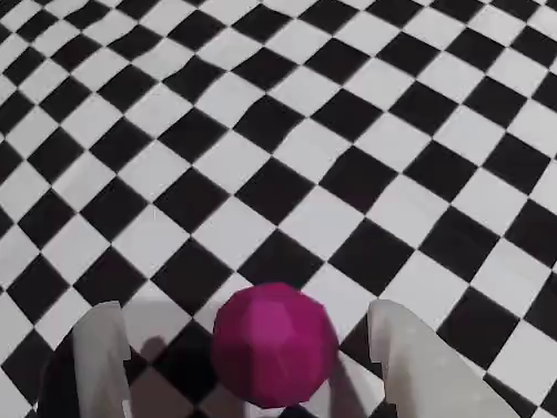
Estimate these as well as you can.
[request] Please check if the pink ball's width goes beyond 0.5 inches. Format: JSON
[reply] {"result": true}
